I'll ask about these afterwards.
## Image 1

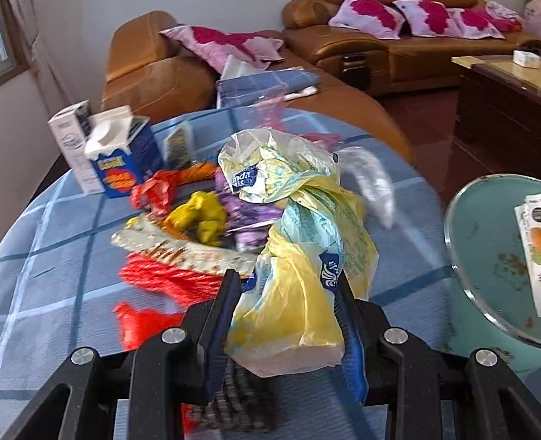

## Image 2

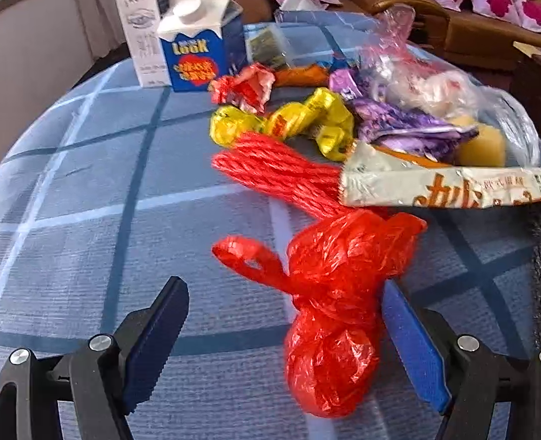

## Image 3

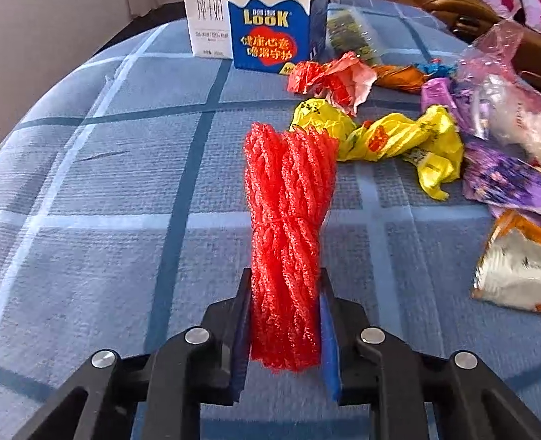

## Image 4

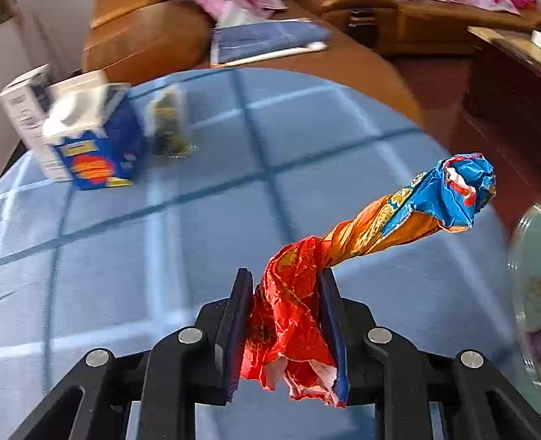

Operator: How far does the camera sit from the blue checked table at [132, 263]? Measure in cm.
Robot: 22.5
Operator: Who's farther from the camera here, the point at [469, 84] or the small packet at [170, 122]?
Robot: point at [469, 84]
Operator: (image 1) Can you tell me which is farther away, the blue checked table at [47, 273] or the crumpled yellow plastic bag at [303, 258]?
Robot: blue checked table
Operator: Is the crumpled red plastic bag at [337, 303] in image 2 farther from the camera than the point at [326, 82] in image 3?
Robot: no
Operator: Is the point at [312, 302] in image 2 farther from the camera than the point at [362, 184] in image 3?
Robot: no
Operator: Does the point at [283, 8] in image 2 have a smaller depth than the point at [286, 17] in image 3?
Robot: no
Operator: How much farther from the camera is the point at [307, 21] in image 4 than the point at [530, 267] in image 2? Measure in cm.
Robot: 82.5
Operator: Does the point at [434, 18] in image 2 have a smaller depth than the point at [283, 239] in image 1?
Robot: no
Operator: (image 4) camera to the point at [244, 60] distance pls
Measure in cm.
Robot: 87.5
